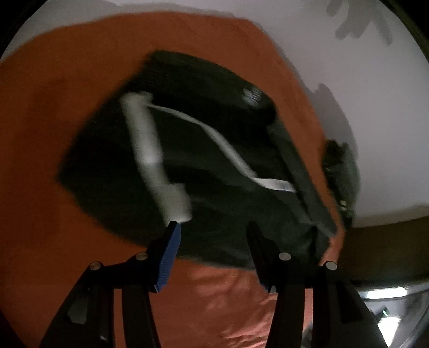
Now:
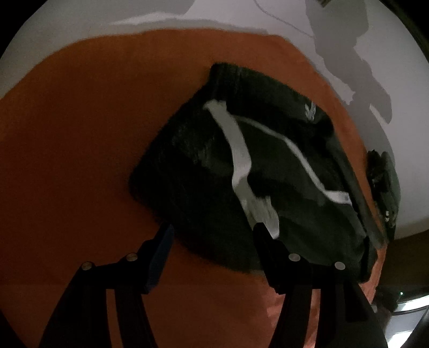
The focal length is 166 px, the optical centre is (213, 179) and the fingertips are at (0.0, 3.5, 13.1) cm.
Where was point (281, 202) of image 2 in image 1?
[200, 189]
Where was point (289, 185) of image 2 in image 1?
[209, 172]
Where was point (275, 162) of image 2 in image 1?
[192, 150]
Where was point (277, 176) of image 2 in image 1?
[194, 163]
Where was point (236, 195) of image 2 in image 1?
[144, 183]
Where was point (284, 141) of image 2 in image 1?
[203, 128]
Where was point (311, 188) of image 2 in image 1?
[236, 175]
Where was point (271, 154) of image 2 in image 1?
[189, 142]
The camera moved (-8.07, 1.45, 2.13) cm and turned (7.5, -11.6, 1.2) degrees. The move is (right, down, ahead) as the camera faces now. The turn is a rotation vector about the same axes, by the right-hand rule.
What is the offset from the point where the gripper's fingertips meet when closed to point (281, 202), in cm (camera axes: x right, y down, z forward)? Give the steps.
Match in image 1: (200, 189)
Lens distortion: too large to triangulate
Estimated depth ~ 25.1 cm
Right of the camera ~ 11.1 cm
Down from the camera ~ 3.7 cm
Offset = (right, down, depth) - fingertips = (11.1, 3.7, 25.1) - (0.0, 3.5, 13.1) = (11.1, 0.2, 12.0) cm
If I closed now, would that point be between the fingertips? no
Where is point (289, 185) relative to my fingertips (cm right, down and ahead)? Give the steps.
Match in image 1: (209, 172)
Lens distortion: too large to triangulate
Estimated depth ~ 26.0 cm
Right of the camera ~ 12.9 cm
Down from the camera ~ 1.0 cm
Offset = (right, down, depth) - fingertips = (12.9, 1.0, 26.0) - (0.0, 3.5, 13.1) = (12.9, -2.5, 12.9) cm
If I closed now, would that point be between the fingertips? no
